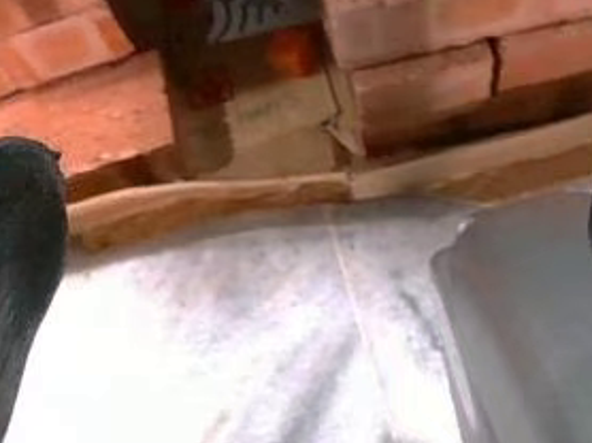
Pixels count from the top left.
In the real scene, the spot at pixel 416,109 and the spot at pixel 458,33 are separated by 7 centimetres, point to point.
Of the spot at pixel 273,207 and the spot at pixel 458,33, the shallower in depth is the spot at pixel 458,33.
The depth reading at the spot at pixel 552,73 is 57 centimetres.
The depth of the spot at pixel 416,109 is 58 centimetres.
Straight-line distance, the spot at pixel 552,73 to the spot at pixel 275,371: 28 centimetres.
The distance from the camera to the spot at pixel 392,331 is 61 centimetres.
